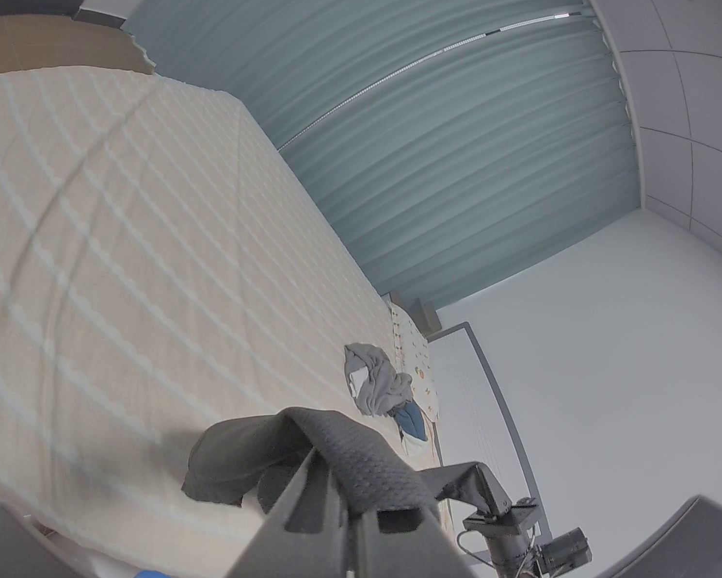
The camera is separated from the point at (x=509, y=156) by 146.0 centimetres.
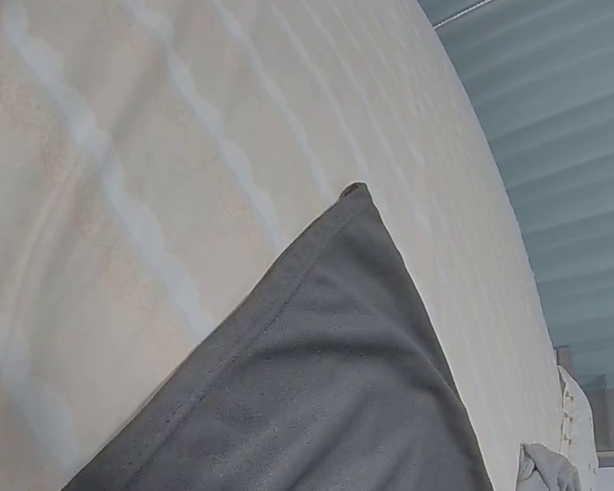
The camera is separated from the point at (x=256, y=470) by 15.8 centimetres.
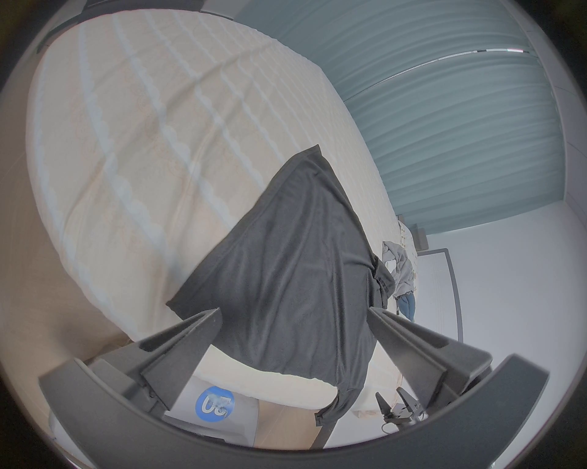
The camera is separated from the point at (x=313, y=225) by 28.6 centimetres.
